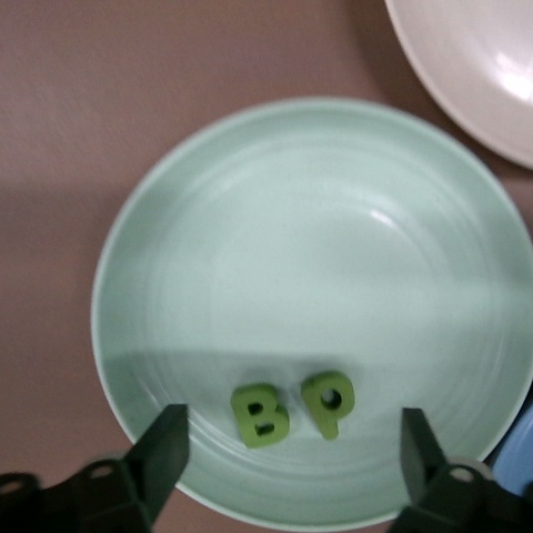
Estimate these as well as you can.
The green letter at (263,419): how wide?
1 in
